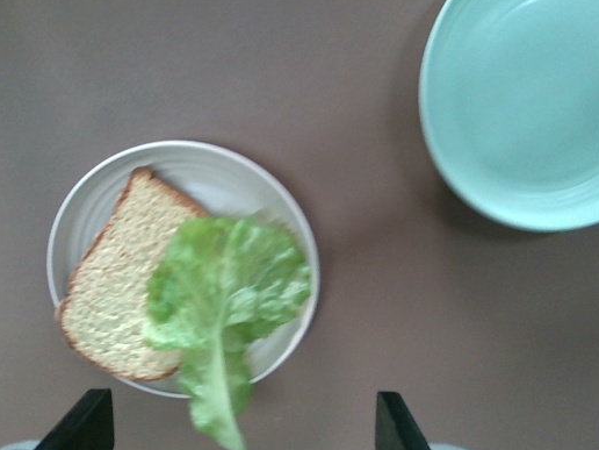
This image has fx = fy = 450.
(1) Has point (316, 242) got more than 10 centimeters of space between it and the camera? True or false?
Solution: True
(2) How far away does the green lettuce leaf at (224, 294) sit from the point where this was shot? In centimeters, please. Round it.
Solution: 31 centimeters
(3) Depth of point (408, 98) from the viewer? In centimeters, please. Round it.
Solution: 32 centimeters
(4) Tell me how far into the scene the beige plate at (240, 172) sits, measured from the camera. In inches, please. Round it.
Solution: 12 inches
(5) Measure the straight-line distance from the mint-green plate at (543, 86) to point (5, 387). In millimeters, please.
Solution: 486 millimeters
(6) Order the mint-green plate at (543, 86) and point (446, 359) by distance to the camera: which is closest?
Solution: The mint-green plate at (543, 86)
